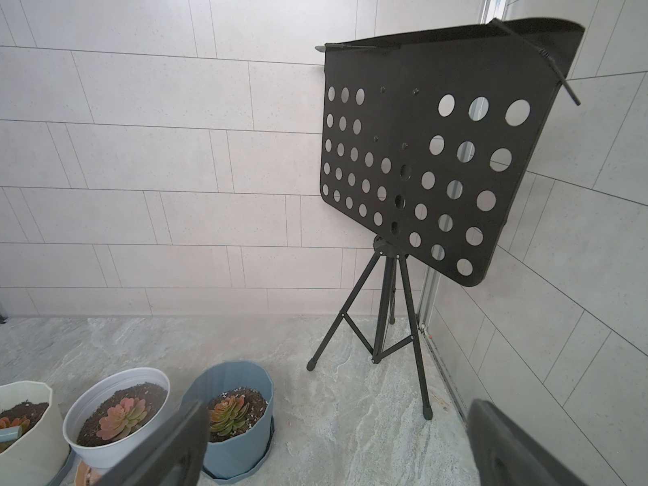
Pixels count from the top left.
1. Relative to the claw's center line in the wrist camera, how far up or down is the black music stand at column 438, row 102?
10 cm up
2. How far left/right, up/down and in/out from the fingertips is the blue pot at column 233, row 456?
15 cm left; 33 cm down; 17 cm forward
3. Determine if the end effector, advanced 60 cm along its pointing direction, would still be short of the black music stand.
nope
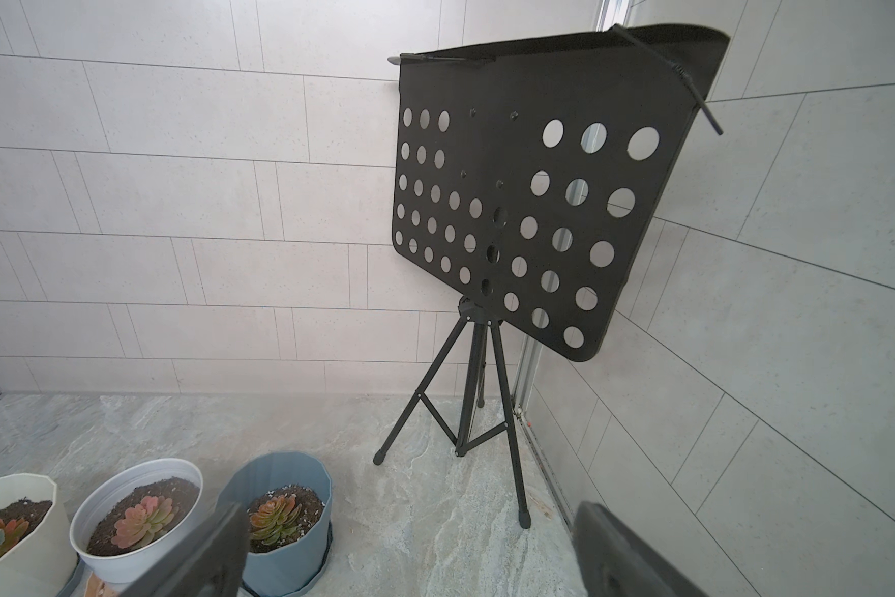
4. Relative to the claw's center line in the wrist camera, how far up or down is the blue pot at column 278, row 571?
33 cm down
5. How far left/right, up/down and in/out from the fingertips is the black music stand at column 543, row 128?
13 cm right; 10 cm up; 33 cm forward
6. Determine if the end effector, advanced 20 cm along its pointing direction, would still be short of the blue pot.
nope
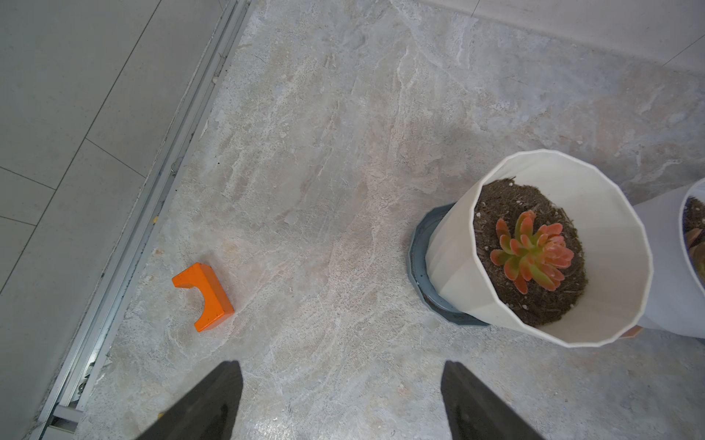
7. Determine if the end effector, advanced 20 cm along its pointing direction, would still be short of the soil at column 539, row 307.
nope
